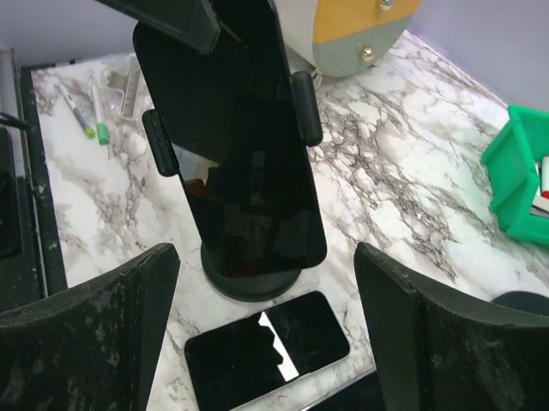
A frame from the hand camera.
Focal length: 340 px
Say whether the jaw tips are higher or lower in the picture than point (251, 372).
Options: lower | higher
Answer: higher
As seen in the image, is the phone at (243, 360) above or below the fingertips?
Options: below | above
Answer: below
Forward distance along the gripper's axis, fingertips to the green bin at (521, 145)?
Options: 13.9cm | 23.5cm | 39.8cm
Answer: 23.5cm
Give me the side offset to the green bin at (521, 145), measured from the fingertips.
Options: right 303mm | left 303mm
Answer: right 303mm
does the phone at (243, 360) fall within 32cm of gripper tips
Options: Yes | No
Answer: Yes
